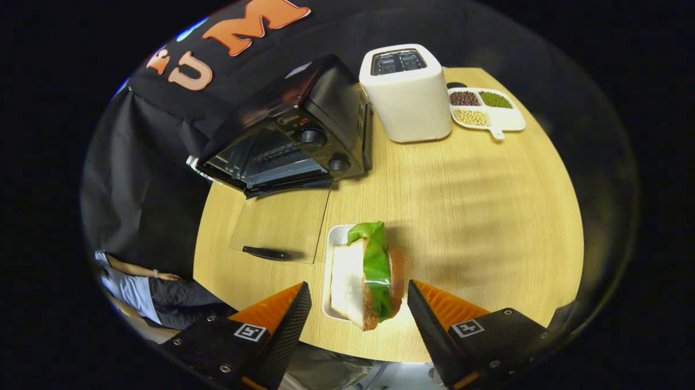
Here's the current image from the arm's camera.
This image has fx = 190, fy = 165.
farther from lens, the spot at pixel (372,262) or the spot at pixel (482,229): the spot at pixel (482,229)
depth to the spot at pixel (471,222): 241mm
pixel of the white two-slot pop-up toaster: (405,98)
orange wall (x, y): can't see any orange wall
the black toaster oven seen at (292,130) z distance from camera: 234mm
